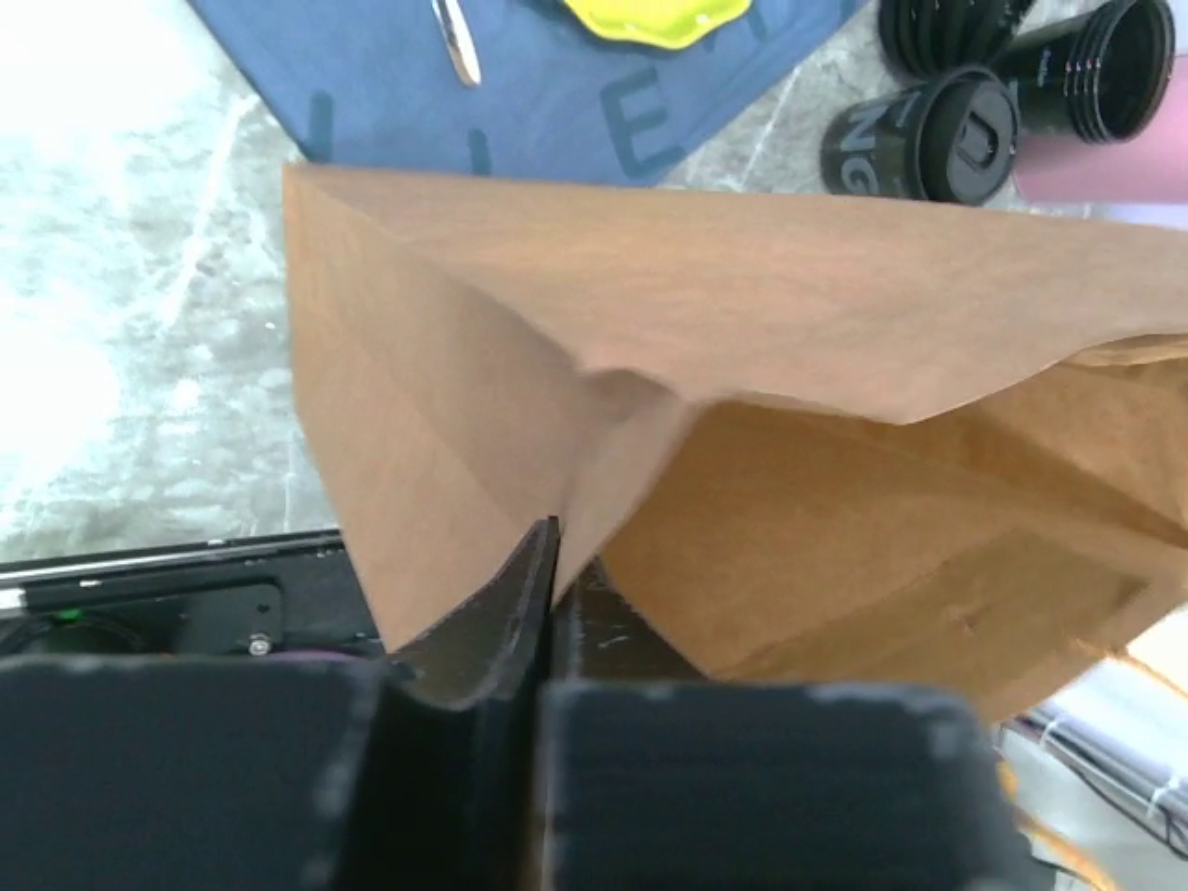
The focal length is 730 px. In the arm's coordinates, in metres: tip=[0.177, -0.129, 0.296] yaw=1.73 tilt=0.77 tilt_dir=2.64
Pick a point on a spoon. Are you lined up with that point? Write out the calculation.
Spoon: pixel (453, 43)
Where the gripper would land if lowered straight down: (309, 341)
Error right in the picture: about 0.083 m
Error up in the picture: about 0.150 m
Picture right, in the arm's axes = (cos(yaw), sin(yaw)) = (cos(1.73), sin(1.73)) = (-0.159, 0.987)
Picture up, in the arm's axes = (-sin(yaw), cos(yaw)) = (-0.987, -0.159)
Move = error right * picture right + error up * picture up = 0.083 * (-0.159, 0.987) + 0.150 * (-0.987, -0.159) = (-0.161, 0.058) m
New position = tip + move = (0.177, -0.129) + (-0.161, 0.058) = (0.016, -0.071) m
Distance to move = sqrt((-0.161)^2 + 0.058^2) = 0.171 m
Lined up (within 0.02 m)? 0.171 >= 0.02, so no
